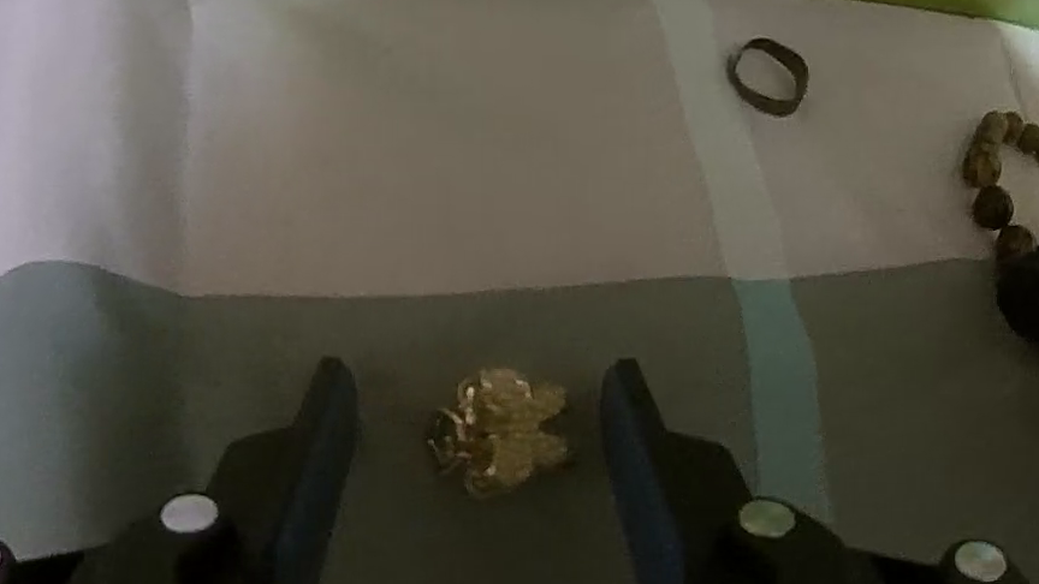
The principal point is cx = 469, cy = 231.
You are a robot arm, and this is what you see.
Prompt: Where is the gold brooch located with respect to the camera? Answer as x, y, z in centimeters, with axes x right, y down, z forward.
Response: (0.4, 3.9, 11.4)

